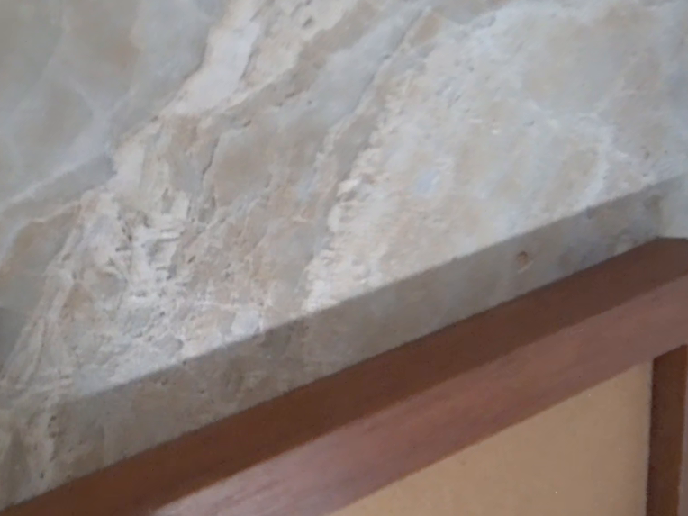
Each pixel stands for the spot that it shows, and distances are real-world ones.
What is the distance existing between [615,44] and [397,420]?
84 mm

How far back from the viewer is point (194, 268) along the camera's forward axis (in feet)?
0.32

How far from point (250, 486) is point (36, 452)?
35 mm

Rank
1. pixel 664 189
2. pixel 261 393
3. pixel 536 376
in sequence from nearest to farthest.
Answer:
pixel 261 393
pixel 536 376
pixel 664 189

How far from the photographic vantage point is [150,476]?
94 millimetres

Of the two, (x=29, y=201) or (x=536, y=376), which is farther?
(x=536, y=376)

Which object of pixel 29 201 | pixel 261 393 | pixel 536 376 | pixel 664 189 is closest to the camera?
pixel 29 201

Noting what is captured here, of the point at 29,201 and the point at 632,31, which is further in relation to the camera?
the point at 632,31

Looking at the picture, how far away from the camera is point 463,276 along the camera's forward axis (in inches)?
5.22

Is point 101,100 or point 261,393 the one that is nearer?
point 101,100

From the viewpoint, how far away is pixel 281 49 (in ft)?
0.33

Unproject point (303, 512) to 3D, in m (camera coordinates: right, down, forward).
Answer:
(-0.008, 0.041, 0.105)

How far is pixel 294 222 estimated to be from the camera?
0.353ft

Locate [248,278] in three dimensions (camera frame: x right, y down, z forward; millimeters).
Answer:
(-17, 4, 105)

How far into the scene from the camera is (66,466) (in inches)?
3.60

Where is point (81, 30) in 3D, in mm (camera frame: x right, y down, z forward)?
(-37, -31, 80)

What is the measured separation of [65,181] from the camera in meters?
0.08

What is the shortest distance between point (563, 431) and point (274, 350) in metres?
0.07

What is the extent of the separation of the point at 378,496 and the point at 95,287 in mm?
67

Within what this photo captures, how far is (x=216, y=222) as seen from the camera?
9.9cm

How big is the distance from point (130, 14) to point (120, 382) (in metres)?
0.05

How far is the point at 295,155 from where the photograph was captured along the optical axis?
10.5 cm

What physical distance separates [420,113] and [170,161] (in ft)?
0.16
